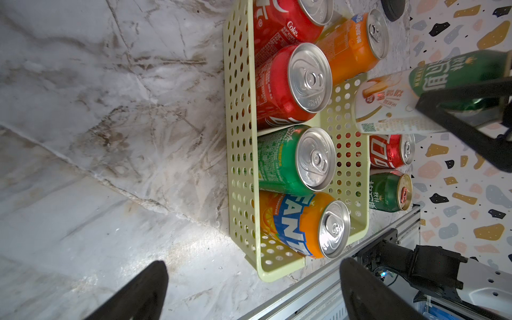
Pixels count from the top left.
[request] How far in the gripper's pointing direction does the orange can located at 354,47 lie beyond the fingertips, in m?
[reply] Roughly 0.178 metres
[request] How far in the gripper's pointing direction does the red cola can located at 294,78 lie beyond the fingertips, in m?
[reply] Roughly 0.101 metres
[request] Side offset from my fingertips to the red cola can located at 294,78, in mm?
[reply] Right 34 millimetres
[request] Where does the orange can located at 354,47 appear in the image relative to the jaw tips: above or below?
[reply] Above
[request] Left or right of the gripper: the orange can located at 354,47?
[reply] Right
